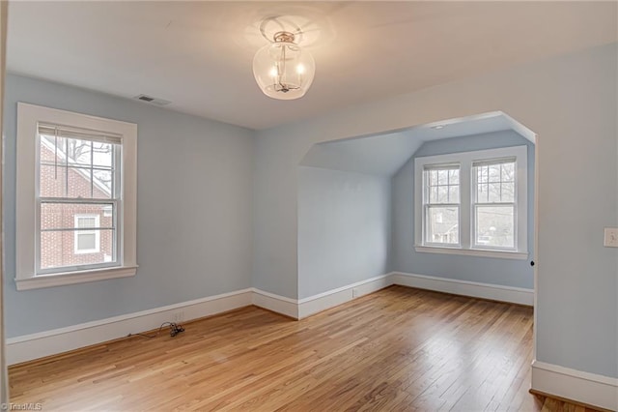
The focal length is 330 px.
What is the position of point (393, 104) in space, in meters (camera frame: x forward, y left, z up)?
(3.33, -0.85, 1.02)

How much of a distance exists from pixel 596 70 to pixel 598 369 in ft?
6.94

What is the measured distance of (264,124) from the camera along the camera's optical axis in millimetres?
4449

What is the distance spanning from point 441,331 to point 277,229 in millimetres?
2366

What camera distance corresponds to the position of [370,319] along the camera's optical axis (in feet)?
13.8

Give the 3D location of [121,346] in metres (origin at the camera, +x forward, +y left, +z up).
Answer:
(3.30, 1.88, -1.40)

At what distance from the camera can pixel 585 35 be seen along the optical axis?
216cm

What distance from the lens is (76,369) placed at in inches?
111

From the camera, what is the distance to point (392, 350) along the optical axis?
3.30 m

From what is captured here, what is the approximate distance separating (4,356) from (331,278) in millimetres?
4507

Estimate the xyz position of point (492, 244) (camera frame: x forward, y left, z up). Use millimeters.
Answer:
(5148, -2868, -595)

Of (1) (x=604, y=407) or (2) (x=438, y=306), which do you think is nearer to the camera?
(1) (x=604, y=407)

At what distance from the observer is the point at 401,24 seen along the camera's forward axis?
2.04m

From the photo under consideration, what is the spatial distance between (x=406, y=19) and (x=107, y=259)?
3510 mm

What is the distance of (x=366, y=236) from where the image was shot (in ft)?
17.9

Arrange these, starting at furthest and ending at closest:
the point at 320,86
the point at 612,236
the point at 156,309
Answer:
the point at 156,309
the point at 320,86
the point at 612,236

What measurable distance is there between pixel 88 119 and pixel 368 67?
2.74 m

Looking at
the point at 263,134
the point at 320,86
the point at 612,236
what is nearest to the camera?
the point at 612,236

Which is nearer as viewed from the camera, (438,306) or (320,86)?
(320,86)

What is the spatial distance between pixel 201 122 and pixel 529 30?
3.47 metres

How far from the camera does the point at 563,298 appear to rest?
2.45 metres

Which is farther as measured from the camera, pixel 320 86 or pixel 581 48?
pixel 320 86

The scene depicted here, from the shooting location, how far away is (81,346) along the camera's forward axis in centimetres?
322
